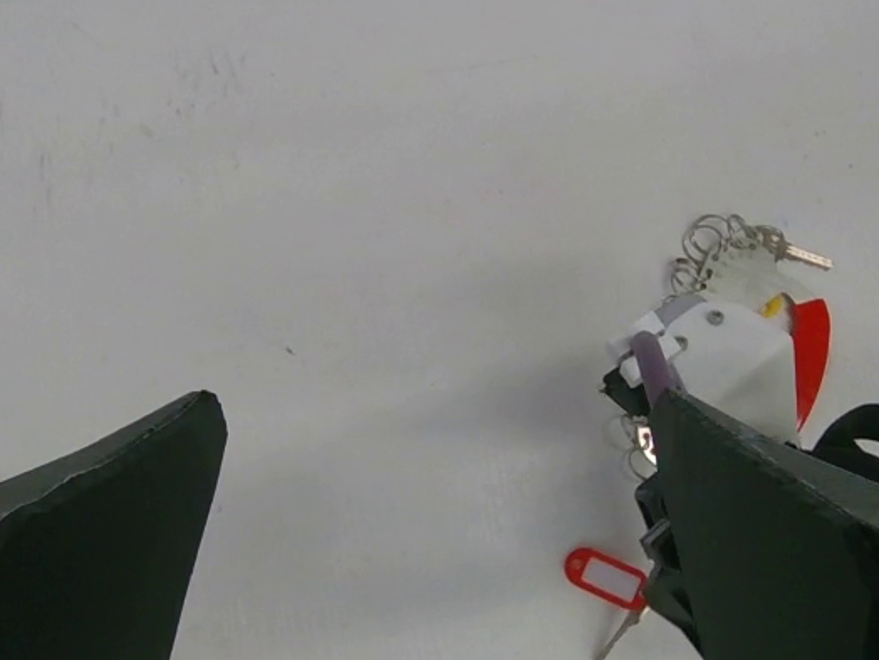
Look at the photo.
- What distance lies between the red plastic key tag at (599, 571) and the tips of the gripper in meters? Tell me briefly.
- Close to 0.296 m.
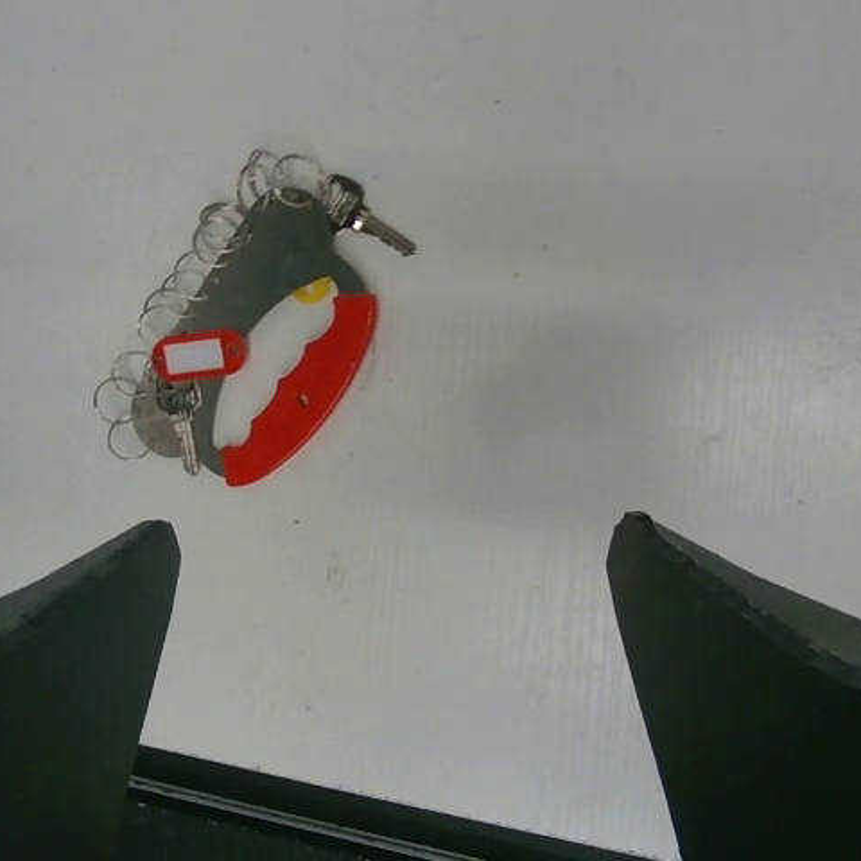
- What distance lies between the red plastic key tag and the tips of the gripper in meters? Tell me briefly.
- Close to 0.254 m.
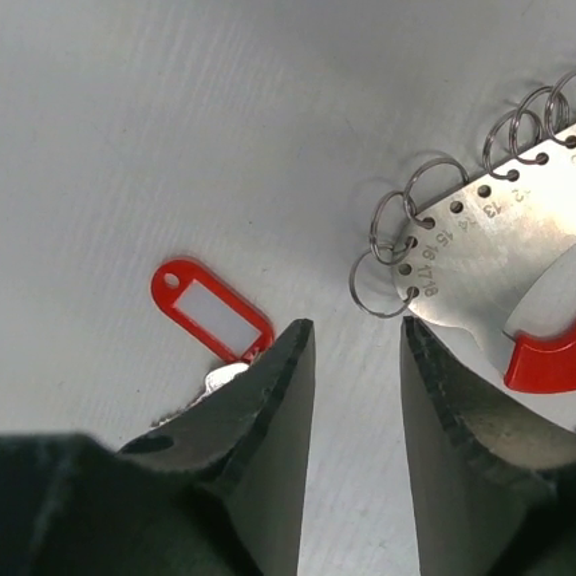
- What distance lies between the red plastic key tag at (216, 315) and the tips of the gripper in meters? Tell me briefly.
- Close to 0.073 m.
